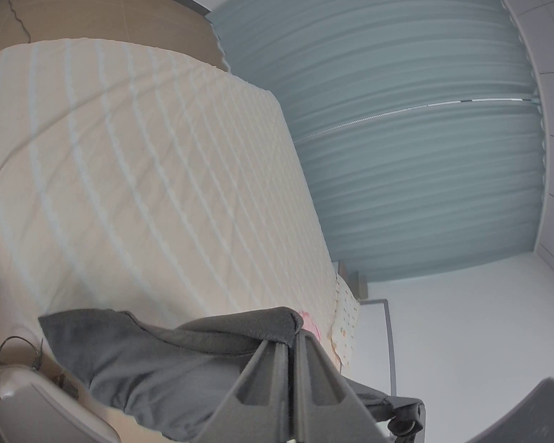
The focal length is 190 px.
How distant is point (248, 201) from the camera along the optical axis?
646mm

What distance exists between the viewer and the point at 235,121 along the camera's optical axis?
26.58 inches

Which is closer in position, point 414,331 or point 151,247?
point 151,247

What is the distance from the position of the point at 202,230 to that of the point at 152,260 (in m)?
0.148

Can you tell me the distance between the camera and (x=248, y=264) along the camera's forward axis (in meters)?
0.571

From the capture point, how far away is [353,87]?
49.18 inches

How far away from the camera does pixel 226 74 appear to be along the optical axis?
672 millimetres

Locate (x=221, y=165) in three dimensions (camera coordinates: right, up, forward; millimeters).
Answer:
(-170, 171, 553)

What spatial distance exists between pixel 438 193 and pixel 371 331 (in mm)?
1396

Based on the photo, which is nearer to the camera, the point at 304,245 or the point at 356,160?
the point at 304,245

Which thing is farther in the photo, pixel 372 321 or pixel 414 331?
pixel 372 321

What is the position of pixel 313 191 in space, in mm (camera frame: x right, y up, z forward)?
(340, 288, 1751)

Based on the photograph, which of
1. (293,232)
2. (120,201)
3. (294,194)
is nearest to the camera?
(120,201)

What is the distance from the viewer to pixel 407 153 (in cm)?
130.7

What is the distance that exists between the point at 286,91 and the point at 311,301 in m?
1.636

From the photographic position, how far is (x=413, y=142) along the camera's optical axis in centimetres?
125.3

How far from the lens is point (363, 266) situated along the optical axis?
1929 mm

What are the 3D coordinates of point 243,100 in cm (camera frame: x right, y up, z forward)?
(-15.5, 55.1, 76.8)

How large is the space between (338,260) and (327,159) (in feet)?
3.584

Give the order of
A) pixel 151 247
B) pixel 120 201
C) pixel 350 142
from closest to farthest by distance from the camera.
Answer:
pixel 120 201 < pixel 151 247 < pixel 350 142

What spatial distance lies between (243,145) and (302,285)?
2.290ft

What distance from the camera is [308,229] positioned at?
1197mm

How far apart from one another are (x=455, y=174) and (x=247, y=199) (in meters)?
1.772
